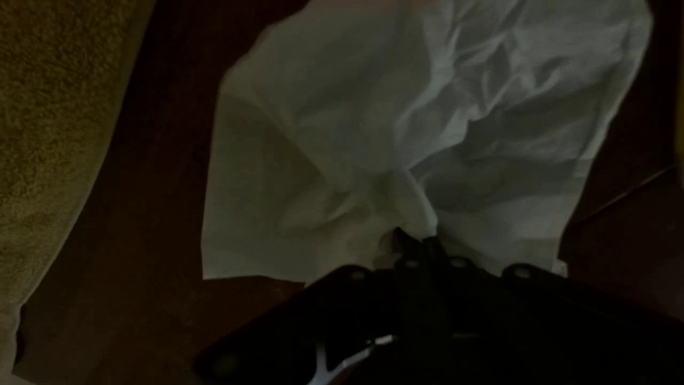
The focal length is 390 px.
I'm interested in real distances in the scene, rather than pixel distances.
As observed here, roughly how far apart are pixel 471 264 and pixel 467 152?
43 mm

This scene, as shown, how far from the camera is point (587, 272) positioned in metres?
0.17

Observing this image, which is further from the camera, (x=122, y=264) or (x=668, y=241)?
(x=122, y=264)

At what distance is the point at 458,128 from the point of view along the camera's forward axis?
0.14 metres

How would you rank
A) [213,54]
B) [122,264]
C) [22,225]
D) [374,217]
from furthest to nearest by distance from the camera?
[122,264] → [22,225] → [374,217] → [213,54]

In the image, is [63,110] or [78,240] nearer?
[63,110]

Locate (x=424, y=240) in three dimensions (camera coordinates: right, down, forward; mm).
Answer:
(30, 17, 147)

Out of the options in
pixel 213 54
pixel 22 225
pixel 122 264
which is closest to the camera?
pixel 213 54

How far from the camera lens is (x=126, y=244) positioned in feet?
0.70

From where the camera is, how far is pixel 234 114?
0.502 feet

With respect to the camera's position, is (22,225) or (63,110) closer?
(63,110)

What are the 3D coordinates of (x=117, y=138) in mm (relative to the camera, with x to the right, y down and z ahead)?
(-99, -24, 171)

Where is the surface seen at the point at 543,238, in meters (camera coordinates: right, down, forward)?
(0.079, 0.017, 0.156)

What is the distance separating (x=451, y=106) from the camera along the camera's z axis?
0.14 m

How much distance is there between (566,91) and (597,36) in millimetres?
18

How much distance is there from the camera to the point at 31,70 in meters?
0.14

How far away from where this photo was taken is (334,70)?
13.6 cm

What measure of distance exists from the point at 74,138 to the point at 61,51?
0.125 ft

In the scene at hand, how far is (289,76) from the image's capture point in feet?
0.45

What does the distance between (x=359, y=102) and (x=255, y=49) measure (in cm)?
4.0

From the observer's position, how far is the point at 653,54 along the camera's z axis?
0.388 ft

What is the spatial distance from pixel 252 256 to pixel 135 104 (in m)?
0.08

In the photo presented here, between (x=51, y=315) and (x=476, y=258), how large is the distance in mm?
292
